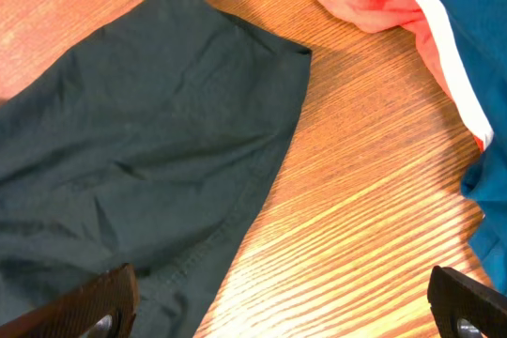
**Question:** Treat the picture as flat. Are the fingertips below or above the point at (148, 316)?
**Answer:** above

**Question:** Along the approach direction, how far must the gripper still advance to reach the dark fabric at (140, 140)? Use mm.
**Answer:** 216 mm

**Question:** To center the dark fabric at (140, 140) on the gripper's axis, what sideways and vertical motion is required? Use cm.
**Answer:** 15.1 cm to the left; 3.0 cm down

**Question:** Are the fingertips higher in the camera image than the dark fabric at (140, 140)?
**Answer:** no

